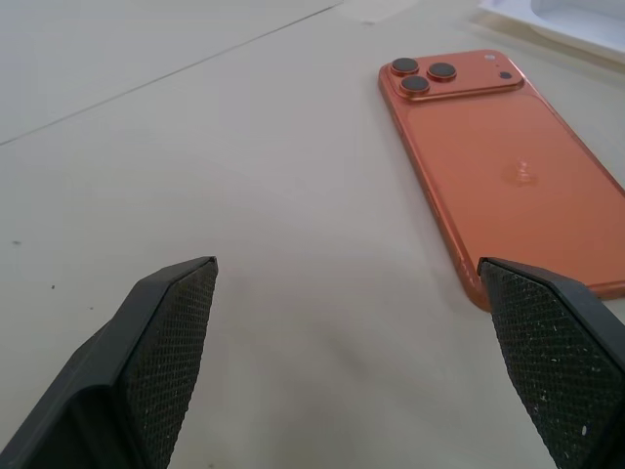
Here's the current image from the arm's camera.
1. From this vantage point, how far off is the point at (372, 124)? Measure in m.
0.200
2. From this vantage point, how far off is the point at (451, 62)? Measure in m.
0.210
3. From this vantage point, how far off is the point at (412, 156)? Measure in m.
0.175
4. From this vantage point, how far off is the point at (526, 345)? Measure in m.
0.080
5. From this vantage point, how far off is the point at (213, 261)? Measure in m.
0.103
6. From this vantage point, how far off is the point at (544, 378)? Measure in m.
0.073
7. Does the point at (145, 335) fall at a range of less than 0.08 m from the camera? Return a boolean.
true
